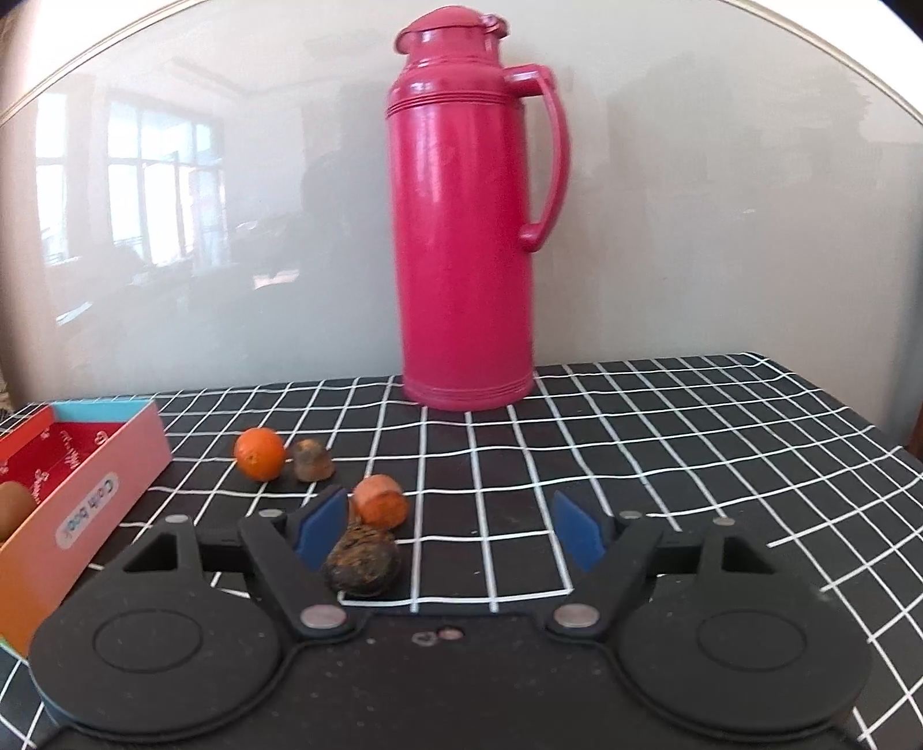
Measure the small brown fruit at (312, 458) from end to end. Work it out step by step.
Actual span: about 3.1 cm
Edges: (308, 438), (317, 481)
Span in the image = sqrt((317 - 308)^2 + (481 - 438)^2) = 44 px
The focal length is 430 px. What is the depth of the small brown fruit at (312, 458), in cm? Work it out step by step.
Depth = focal length * actual span / span in the image = 430 * 3.1 / 44 = 30.3 cm
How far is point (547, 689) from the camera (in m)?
0.042
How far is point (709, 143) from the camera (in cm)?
40.5
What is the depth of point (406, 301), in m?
0.388
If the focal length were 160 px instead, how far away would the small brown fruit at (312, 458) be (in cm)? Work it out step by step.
Depth = focal length * actual span / span in the image = 160 * 3.1 / 44 = 11.3 cm
